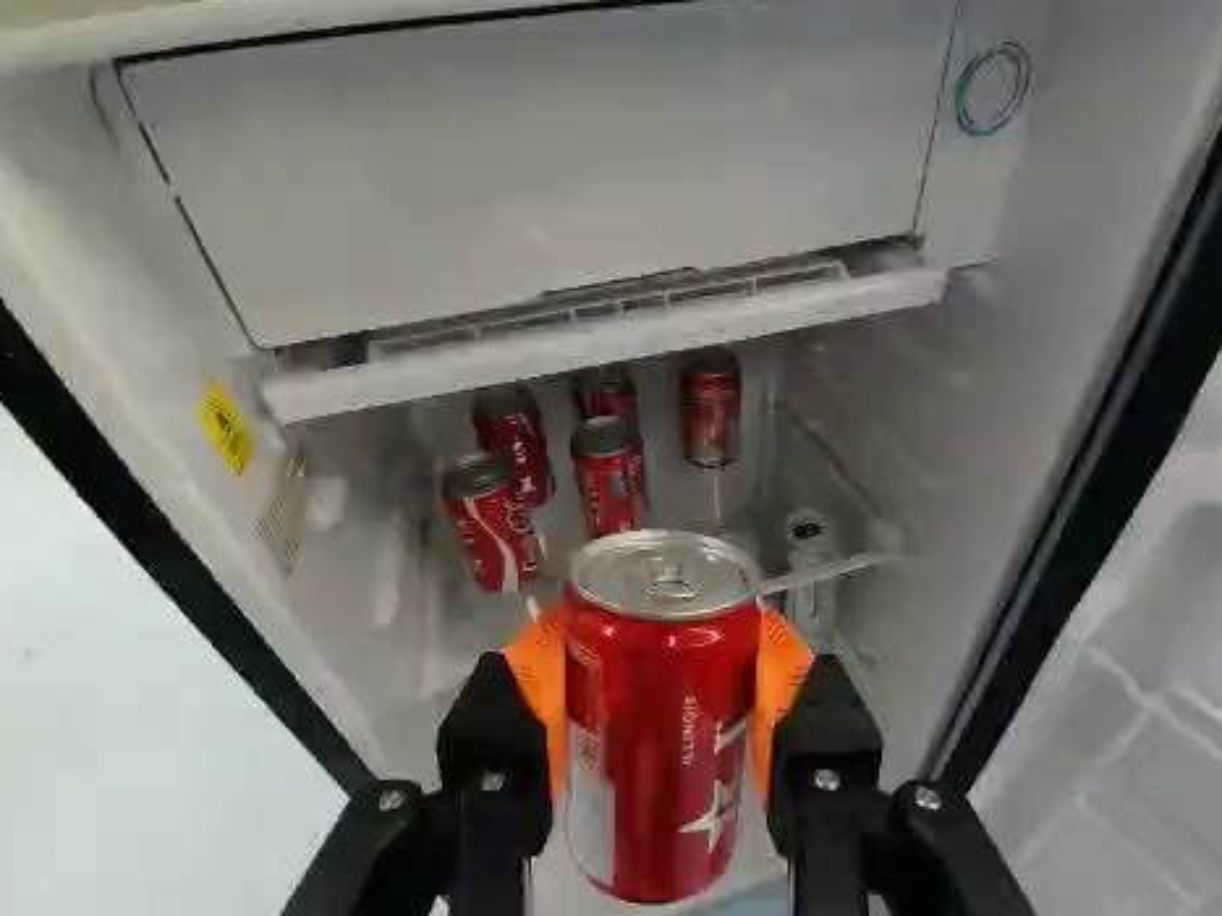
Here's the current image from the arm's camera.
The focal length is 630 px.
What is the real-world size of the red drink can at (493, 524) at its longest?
about 11.8 cm
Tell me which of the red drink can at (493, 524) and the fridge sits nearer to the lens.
the fridge
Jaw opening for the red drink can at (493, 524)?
about 5.3 cm
